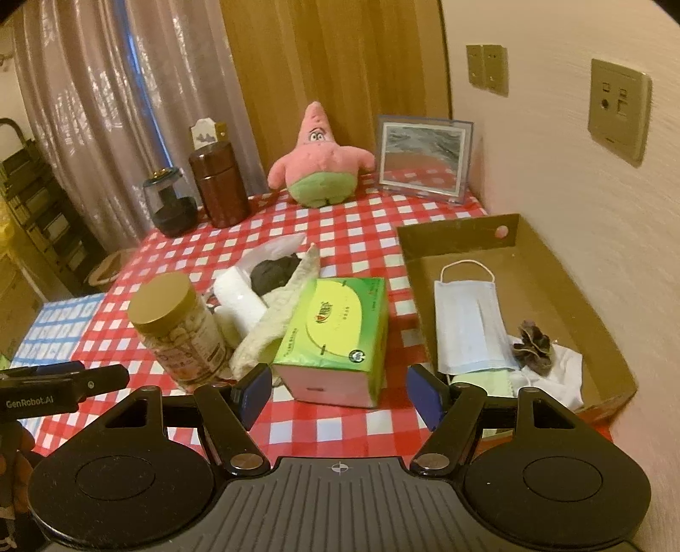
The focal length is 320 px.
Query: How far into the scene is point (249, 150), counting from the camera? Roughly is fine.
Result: 150 cm
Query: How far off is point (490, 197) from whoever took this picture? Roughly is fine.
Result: 58 cm
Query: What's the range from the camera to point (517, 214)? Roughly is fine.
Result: 45 cm
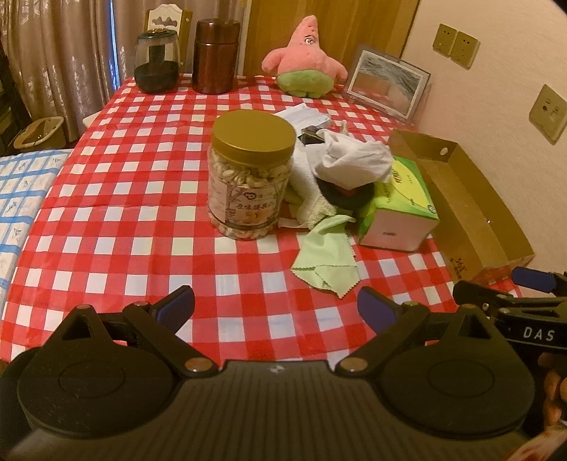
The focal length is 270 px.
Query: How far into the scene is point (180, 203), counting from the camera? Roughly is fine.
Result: 37 cm
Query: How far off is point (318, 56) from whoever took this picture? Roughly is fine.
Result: 57 cm
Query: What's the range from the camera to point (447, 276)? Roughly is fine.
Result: 34 cm
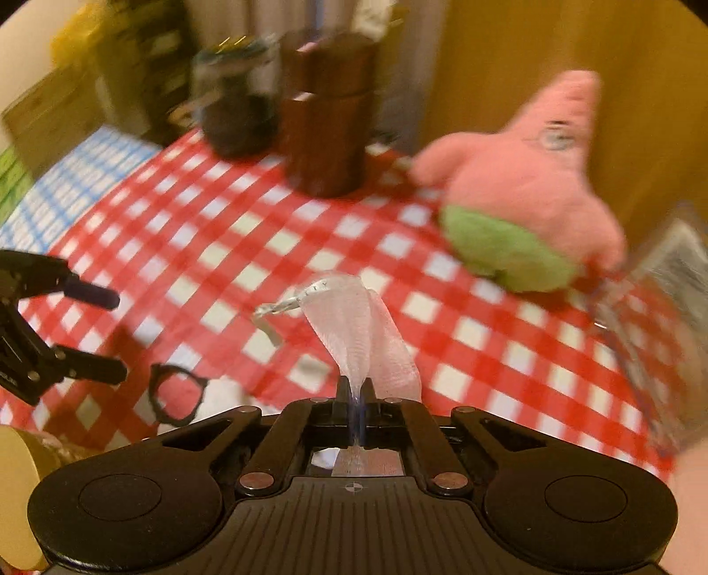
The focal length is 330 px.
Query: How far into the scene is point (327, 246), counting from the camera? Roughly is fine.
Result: 34 cm
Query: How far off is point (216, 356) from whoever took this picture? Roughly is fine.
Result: 27 cm
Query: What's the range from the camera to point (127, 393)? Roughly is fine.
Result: 24 cm
